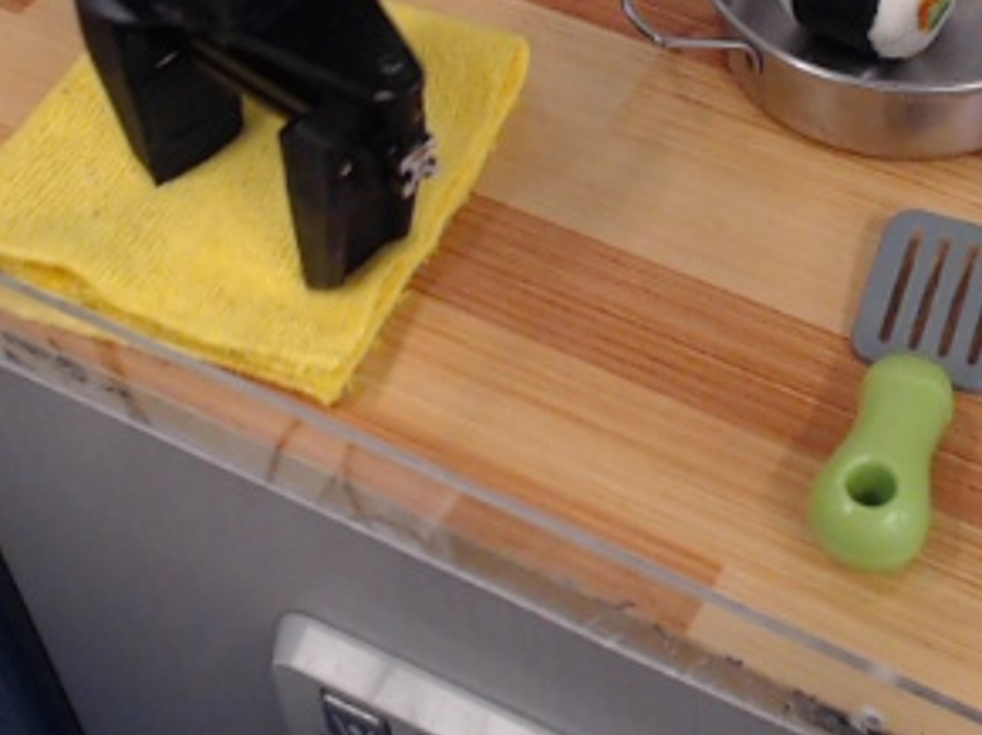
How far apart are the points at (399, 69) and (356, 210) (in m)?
0.04
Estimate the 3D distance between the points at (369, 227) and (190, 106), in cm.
5.6
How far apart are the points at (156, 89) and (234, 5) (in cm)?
6.2
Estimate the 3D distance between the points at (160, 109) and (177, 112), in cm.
0.6
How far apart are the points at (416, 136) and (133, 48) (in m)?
0.07
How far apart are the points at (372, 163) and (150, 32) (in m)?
0.07
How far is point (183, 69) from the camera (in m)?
0.46
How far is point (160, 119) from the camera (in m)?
0.46
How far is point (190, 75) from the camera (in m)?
0.46
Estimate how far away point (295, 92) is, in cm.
41.9
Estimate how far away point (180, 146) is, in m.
0.47
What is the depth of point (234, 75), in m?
0.43
